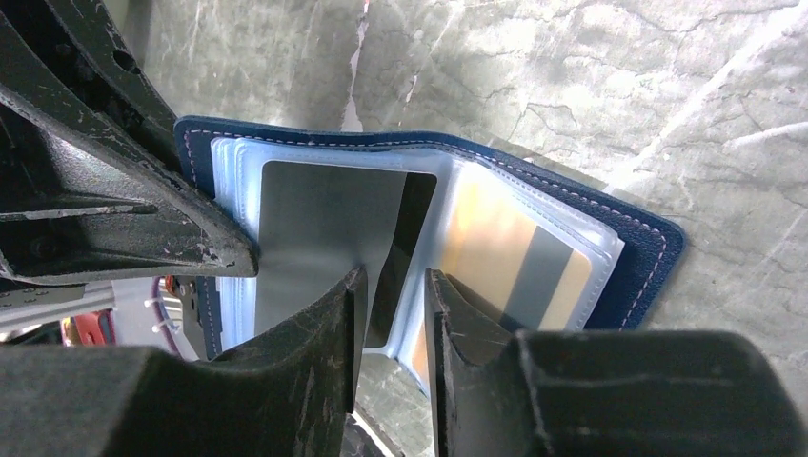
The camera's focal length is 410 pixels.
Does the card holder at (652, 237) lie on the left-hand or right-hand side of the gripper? Right
